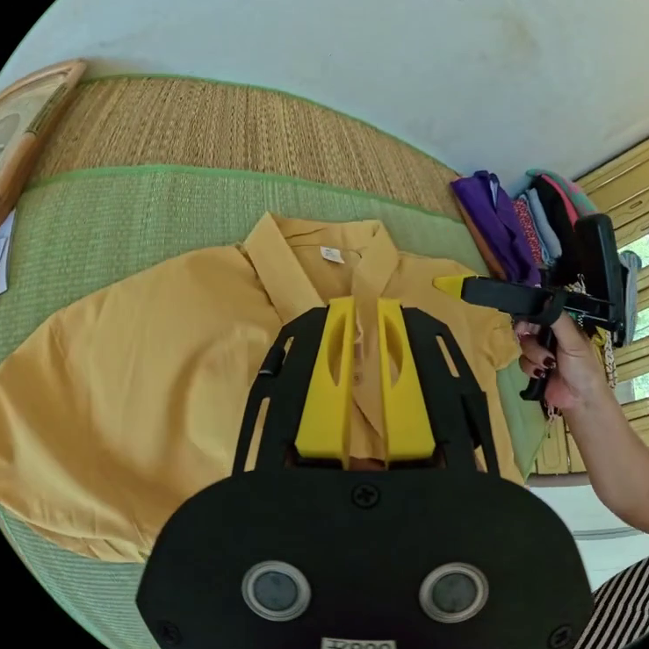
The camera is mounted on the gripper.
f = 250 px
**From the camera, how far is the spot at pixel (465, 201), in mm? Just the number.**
593

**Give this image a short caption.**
Grippers over a yellow shirt

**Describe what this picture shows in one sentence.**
A wrist or hand-held camera looks past a black gripper with yellow jaws at a yellow collared shirt spread on a woven mat, while a person's hand on the right holds another black and yellow gripper near a stack of folded clothes.

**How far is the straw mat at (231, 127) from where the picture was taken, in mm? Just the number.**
321

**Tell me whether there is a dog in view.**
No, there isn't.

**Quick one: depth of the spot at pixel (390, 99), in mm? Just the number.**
449

